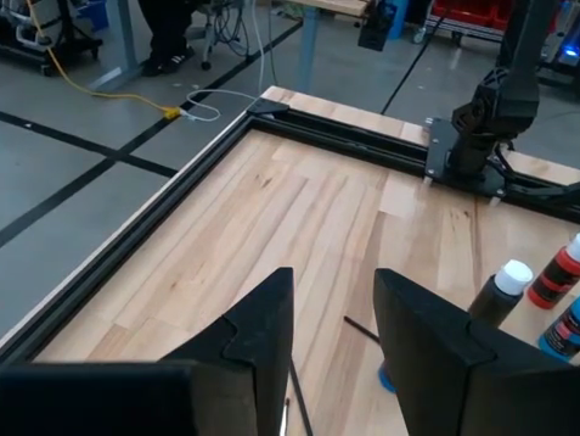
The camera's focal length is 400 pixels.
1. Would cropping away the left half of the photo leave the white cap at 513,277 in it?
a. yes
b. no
a.
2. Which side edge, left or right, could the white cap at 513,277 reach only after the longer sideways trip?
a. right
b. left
b.
